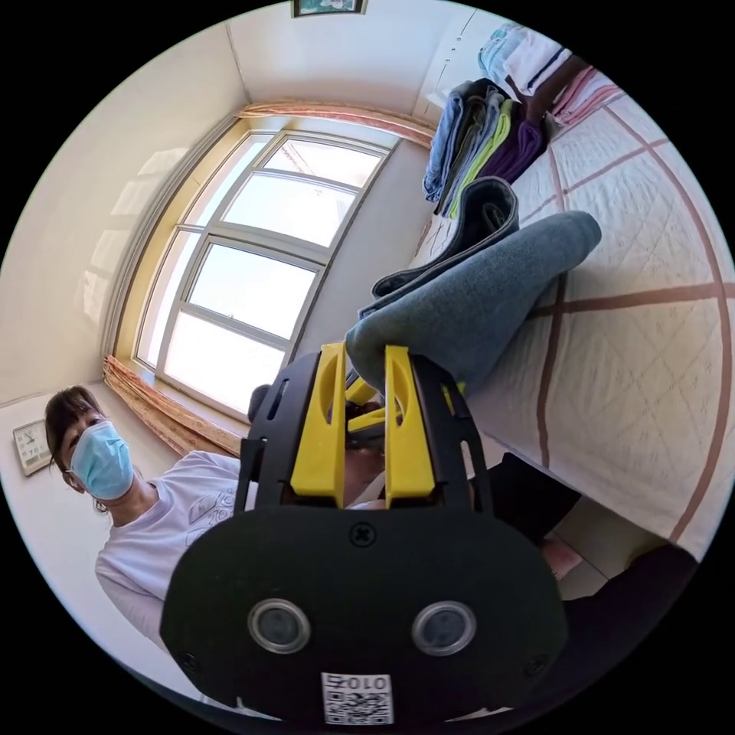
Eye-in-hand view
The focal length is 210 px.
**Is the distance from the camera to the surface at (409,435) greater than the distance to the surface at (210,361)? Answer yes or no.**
no

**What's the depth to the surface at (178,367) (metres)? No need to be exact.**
Approximately 1.4 m.

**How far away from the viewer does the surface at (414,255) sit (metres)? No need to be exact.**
Looks like 1.3 m.

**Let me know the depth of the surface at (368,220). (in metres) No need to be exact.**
Estimated at 1.3 m.

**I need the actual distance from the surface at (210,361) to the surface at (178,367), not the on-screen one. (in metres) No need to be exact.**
About 0.3 m.

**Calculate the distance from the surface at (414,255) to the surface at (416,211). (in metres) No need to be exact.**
Roughly 0.4 m.

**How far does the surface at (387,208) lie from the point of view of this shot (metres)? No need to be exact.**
1.3 m from the camera.

